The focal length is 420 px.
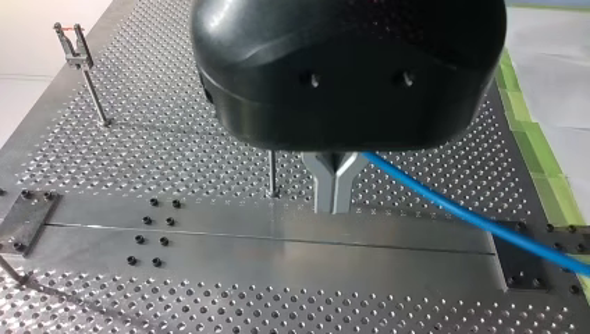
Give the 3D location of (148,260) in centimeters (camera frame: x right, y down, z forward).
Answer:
(-18.2, 10.2, 51.4)

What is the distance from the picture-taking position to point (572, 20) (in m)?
0.971

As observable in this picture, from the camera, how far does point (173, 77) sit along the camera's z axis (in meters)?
0.768

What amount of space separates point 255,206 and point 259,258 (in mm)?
81

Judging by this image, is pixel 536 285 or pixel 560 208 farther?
pixel 560 208

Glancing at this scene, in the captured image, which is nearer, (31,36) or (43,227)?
(43,227)

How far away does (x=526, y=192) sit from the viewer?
23.77 inches

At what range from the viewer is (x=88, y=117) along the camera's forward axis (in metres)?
0.687

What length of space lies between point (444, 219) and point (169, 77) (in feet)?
1.737

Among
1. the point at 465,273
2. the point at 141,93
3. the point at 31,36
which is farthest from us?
the point at 31,36

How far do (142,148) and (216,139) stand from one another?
0.363 ft

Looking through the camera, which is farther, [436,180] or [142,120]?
[142,120]

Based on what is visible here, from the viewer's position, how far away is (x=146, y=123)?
26.89 inches

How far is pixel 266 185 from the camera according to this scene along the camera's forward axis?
1.973ft

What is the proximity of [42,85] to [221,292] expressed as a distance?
1.815 meters

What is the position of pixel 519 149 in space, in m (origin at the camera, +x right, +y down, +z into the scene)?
(0.346, -0.042, 0.665)

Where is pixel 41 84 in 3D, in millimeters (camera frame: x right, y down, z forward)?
(-1140, -408, 1879)

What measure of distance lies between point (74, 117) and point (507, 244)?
0.668 meters

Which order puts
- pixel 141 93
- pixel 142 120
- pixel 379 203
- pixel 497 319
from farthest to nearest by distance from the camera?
pixel 141 93 → pixel 142 120 → pixel 379 203 → pixel 497 319

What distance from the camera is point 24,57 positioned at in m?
1.802

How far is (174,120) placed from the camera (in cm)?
68.8

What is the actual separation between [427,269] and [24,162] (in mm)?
581

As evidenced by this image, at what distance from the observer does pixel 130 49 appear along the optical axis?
82.4 cm
